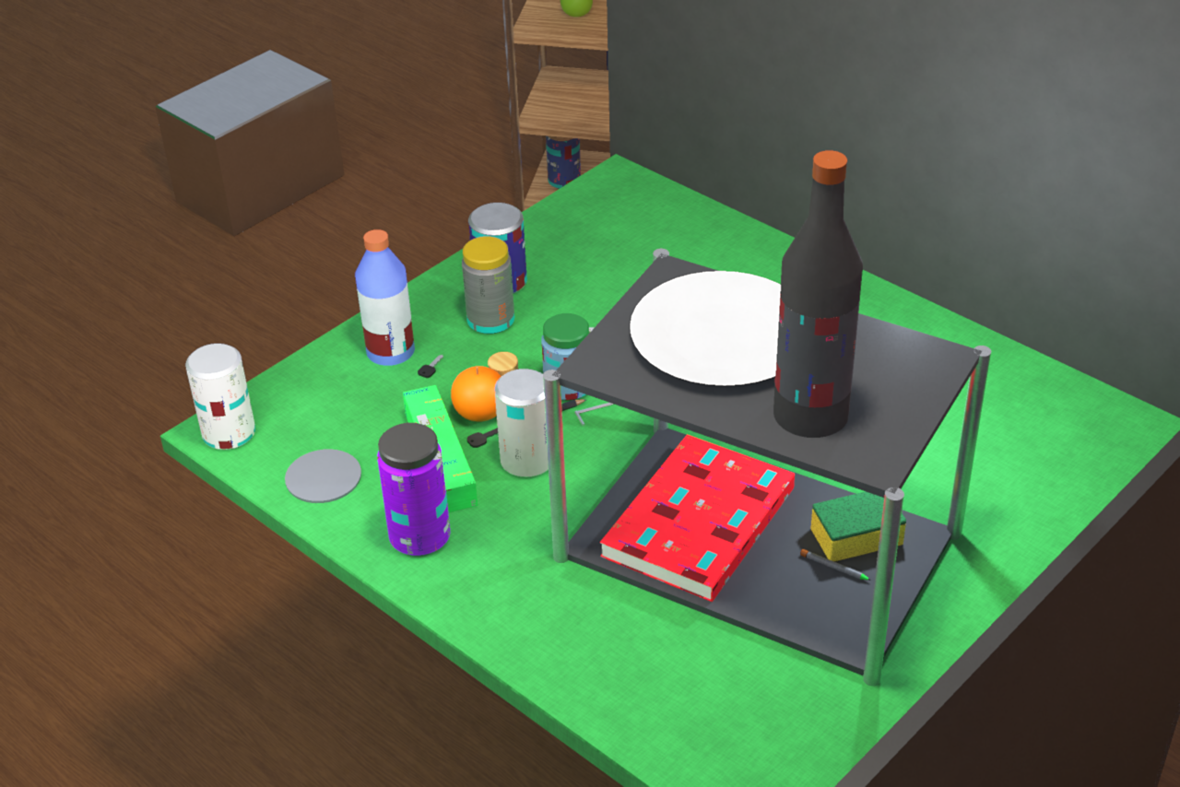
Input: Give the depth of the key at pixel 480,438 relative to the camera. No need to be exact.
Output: 7 ft
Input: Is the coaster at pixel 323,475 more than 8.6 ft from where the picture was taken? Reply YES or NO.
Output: NO
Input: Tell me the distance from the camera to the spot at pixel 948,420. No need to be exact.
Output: 7 ft
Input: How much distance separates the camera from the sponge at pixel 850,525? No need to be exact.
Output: 6 ft
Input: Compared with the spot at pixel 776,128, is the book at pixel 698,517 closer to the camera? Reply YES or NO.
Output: YES
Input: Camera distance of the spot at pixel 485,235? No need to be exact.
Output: 7 ft
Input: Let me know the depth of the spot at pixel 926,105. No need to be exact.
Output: 7 ft
